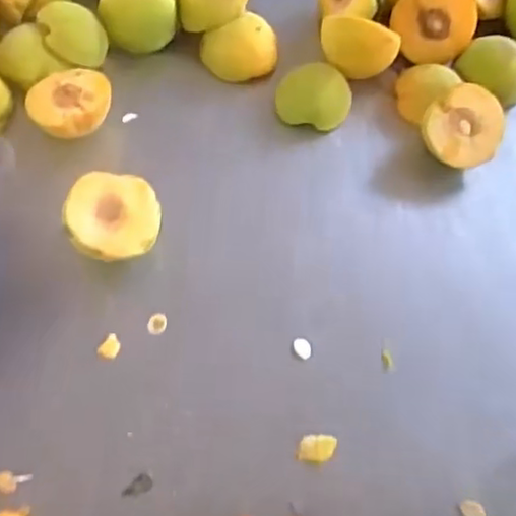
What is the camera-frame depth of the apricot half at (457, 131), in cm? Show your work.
Edges: (464, 82), (464, 169)
Actual size across the view ≈ 6.4 cm
Apparent size = 169 - 82 = 87 px
Focal length ≈ 670 px
Depth = focal length · actual size / apparent size = 670 · 6.4 / 87 = 49.3 cm
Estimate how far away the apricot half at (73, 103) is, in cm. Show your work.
Edges: (24, 103), (111, 103)
Actual size across the view ≈ 6.6 cm
Apparent size = 111 - 24 = 87 px
Depth = focal length · actual size / apparent size = 670 · 6.6 / 87 = 50.8 cm
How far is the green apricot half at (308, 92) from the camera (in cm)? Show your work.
Edges: (274, 97), (352, 97)
Actual size across the view ≈ 6.1 cm
Apparent size = 352 - 274 = 78 px
Depth = focal length · actual size / apparent size = 670 · 6.1 / 78 = 52.4 cm
